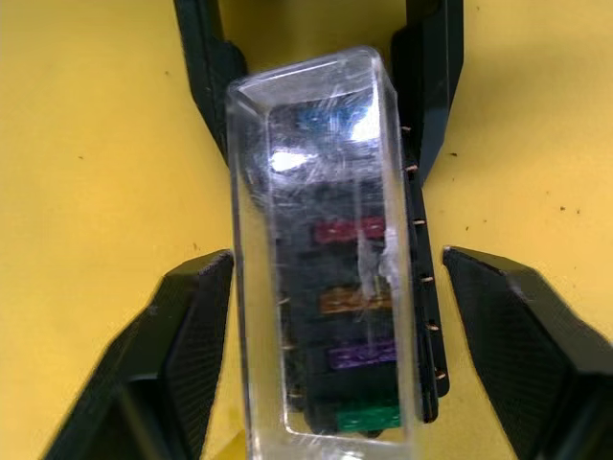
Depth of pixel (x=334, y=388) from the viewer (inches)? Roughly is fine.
about 4 inches
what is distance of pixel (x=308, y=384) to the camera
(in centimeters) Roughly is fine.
about 10 centimeters
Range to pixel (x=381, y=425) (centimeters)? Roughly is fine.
about 10 centimeters
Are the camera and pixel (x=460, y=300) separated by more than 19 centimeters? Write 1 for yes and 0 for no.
0
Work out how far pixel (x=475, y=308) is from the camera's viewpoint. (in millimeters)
about 88 millimeters
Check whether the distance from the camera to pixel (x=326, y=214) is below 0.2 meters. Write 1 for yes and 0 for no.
1
